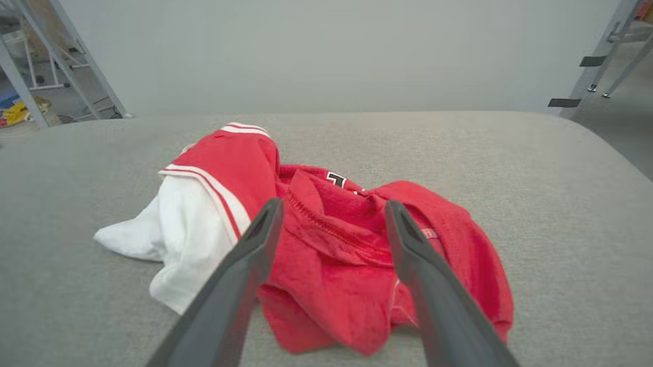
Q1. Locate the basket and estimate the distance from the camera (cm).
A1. no basket visible

